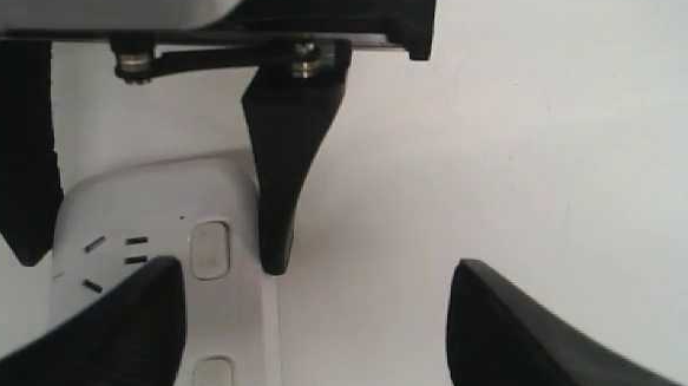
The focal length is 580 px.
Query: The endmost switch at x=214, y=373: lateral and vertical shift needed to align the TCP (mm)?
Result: Left 30 millimeters / down 47 millimeters.
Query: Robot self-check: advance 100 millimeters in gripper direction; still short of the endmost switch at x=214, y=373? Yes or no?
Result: No.
